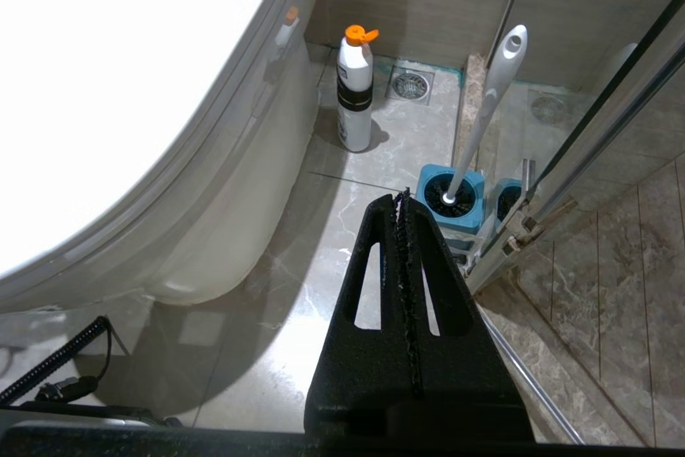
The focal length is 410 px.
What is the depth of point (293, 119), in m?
0.707
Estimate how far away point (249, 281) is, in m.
0.706
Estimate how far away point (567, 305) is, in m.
0.641
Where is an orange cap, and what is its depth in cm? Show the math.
Position in the image: (356, 35)
Edge pixels: (345, 35), (378, 35)
Apparent span = 378 - 345 = 33 px
Actual span: about 4.9 cm
Depth = focal length * actual span / apparent span = 410 * 4.9 / 33 = 60.9 cm
